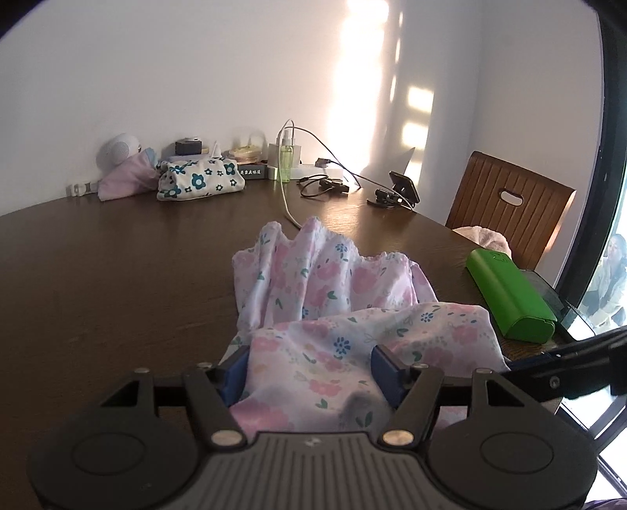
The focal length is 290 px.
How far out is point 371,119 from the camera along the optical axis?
0.817 m

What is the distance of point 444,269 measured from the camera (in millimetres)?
345

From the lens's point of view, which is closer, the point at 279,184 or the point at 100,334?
the point at 100,334

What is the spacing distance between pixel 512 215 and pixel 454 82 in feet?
2.037

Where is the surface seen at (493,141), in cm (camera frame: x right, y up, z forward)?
(73.8, 58.1, 94.3)

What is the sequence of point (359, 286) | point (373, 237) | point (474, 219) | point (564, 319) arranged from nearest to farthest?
point (359, 286) < point (564, 319) < point (373, 237) < point (474, 219)

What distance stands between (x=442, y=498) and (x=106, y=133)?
0.790 m

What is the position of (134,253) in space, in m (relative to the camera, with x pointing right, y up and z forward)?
(-0.204, 0.033, 0.287)

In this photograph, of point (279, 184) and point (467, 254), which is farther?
point (279, 184)

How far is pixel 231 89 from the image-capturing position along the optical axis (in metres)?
0.599

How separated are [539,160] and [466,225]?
0.457 meters

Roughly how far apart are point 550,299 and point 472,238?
323mm

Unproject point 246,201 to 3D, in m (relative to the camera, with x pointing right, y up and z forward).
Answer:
(-0.118, 0.140, 0.488)

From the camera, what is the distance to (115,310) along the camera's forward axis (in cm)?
20.2

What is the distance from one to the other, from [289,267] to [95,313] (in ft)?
0.559

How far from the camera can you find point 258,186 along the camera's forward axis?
0.593 metres

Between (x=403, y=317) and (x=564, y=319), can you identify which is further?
(x=564, y=319)

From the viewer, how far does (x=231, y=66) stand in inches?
22.29

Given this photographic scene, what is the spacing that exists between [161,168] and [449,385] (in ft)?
1.864

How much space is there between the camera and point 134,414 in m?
0.061

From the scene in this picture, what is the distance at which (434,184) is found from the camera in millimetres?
1065

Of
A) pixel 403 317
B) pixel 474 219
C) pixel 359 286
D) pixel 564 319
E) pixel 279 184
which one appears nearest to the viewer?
pixel 403 317

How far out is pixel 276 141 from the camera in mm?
733
